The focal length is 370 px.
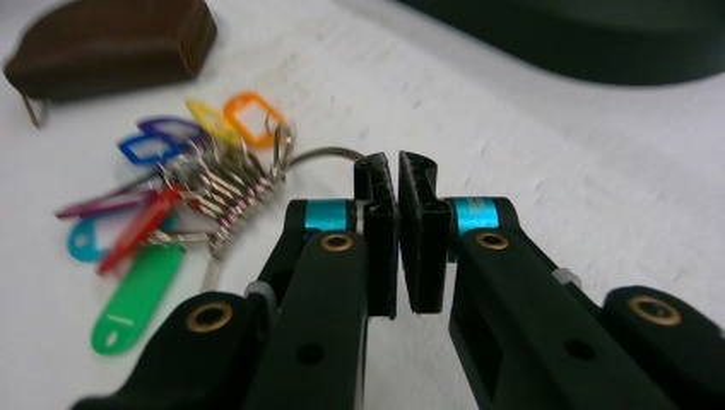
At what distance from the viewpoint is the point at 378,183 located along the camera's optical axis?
101 millimetres

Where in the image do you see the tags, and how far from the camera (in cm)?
(159, 199), 15.8 cm

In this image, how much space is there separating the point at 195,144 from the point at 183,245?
1.84 inches

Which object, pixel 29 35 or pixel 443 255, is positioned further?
pixel 29 35

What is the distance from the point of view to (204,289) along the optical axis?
147mm

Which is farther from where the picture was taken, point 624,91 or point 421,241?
point 624,91

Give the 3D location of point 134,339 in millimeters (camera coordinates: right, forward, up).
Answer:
(-86, 139, -51)

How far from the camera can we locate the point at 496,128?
0.172 meters

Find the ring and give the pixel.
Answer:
(330, 154)

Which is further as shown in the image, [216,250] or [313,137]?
[313,137]

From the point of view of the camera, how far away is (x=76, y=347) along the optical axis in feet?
0.462

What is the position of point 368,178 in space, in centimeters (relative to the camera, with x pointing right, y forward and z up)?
(0.2, 10.7, 0.7)

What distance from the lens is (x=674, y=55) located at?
0.158 meters

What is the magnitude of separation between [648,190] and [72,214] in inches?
9.84

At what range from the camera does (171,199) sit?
0.157 meters

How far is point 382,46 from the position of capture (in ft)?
0.710

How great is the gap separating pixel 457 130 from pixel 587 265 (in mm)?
79

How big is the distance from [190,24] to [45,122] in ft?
0.344

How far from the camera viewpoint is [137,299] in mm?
147
